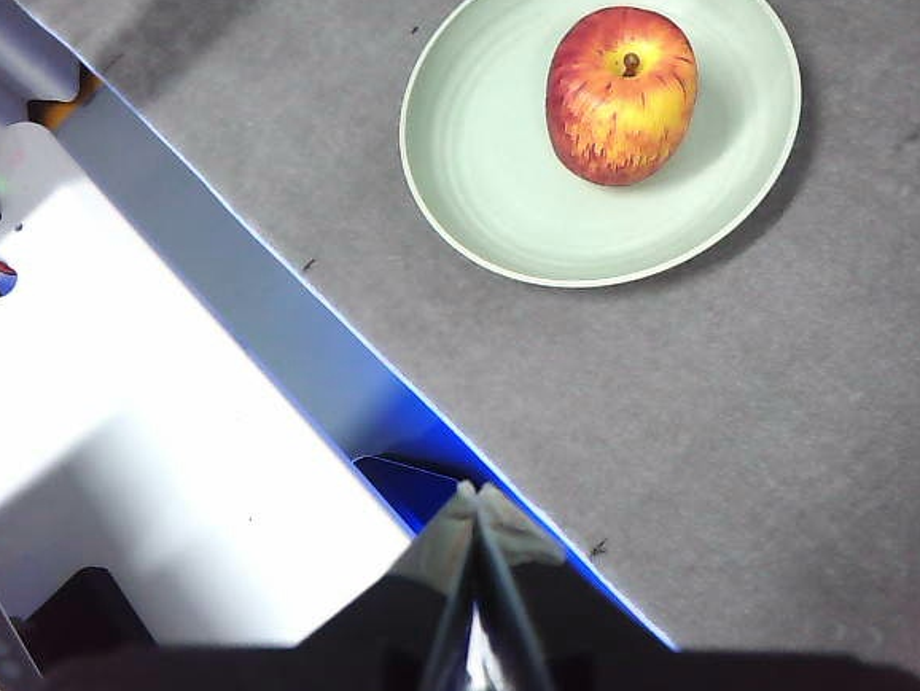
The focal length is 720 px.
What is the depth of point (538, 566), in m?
0.10
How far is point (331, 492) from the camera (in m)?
0.36
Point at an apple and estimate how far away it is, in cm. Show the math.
Location: (621, 86)
Opposite edges: (546, 96), (696, 96)
Size in pixels = 696 - 546 = 150 px
Physical size ≈ 6.7 cm
Distance = focal length × physical size / size in pixels = 720 × 6.7 / 150 = 32.2 cm
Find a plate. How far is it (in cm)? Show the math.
Location: (491, 185)
Opposite edges: (400, 138), (793, 138)
Size in pixels = 793 - 400 = 393 px
Physical size ≈ 19.7 cm
Distance = focal length × physical size / size in pixels = 720 × 19.7 / 393 = 36.1 cm
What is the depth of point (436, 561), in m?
0.10
